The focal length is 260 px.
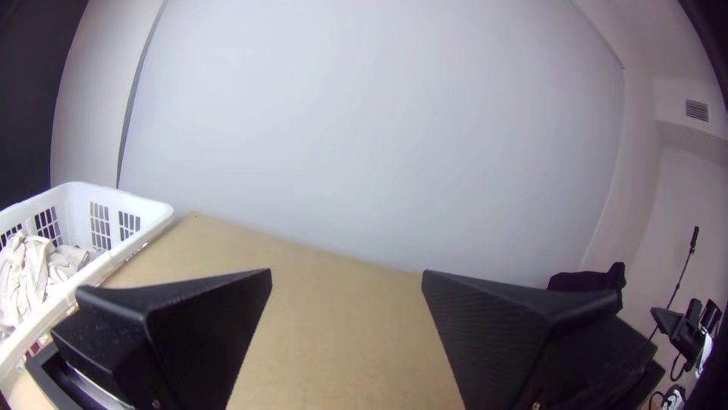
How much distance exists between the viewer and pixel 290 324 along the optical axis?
0.323 metres

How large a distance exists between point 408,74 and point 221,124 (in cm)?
49.2

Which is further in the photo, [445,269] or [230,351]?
[445,269]

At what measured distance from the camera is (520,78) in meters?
0.574

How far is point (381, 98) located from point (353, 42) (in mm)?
162

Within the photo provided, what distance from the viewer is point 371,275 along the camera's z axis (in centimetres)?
52.9

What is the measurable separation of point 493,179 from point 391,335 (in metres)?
0.539

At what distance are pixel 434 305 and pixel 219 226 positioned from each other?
1.646 ft

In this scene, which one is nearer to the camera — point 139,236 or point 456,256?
point 139,236

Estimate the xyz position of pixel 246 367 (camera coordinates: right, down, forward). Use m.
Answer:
(-0.107, 0.171, 0.232)

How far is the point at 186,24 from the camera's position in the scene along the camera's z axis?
503 mm

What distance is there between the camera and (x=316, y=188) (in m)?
0.655

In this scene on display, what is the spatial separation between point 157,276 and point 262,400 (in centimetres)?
23.0

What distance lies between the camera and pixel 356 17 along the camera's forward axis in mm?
537

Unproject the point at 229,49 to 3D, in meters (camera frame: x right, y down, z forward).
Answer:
(-0.304, -0.420, 0.543)

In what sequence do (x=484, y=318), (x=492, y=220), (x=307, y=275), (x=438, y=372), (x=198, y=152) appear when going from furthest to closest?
(x=492, y=220) > (x=198, y=152) > (x=307, y=275) > (x=438, y=372) > (x=484, y=318)

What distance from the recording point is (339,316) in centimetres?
37.3

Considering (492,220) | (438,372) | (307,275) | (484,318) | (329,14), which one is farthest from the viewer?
(492,220)

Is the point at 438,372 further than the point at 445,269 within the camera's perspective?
No

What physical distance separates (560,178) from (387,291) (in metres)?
0.711

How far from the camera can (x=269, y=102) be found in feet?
1.940

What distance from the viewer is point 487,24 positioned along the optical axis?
0.532 meters

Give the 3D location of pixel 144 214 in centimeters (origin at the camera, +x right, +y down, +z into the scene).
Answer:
(-43.3, 0.9, 44.2)
